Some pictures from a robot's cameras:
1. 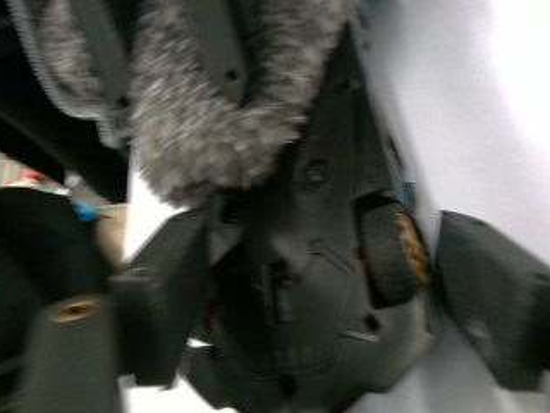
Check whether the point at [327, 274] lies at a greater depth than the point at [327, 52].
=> no
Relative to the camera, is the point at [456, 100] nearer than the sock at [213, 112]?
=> no
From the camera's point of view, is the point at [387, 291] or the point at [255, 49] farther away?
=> the point at [255, 49]
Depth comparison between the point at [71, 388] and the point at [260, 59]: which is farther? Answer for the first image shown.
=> the point at [260, 59]
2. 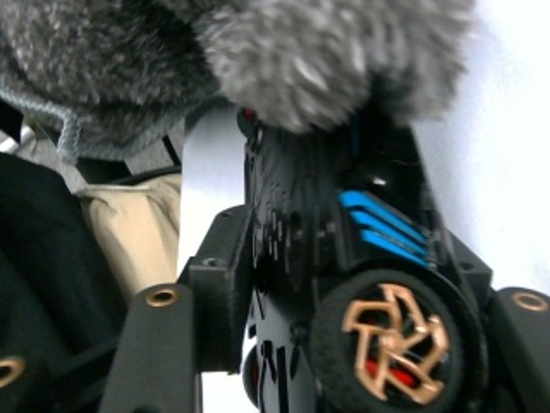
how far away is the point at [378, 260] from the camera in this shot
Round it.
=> 6 cm
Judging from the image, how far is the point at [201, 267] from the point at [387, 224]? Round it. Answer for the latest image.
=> 4 cm
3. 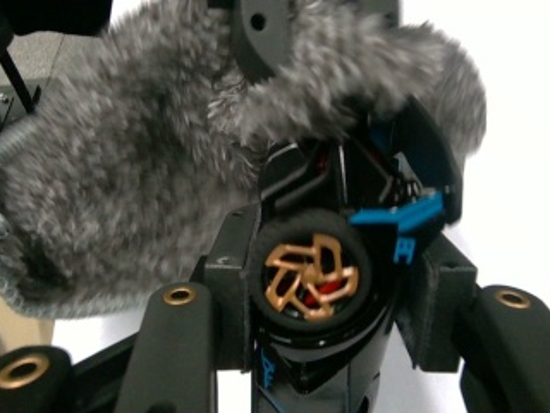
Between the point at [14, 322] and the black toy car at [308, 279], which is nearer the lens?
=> the black toy car at [308, 279]
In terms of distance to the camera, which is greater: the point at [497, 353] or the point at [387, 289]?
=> the point at [387, 289]
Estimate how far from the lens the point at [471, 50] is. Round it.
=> 32 cm
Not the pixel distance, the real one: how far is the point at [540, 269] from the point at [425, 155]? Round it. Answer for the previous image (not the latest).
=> 5 cm
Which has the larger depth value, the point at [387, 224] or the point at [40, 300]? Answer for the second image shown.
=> the point at [40, 300]
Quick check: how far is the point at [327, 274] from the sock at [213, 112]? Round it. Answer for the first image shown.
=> 5 cm
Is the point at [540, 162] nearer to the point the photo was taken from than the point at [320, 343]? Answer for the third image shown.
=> no
